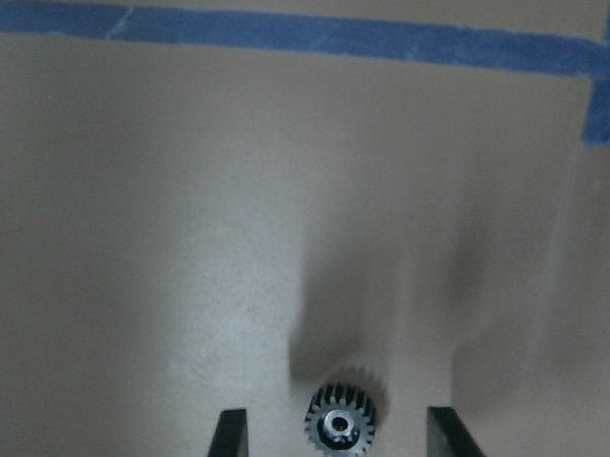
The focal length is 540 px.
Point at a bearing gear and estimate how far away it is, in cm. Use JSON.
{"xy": [342, 414], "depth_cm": 16.8}
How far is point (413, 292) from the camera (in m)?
0.16
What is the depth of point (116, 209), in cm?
17.6
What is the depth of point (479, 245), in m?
0.16
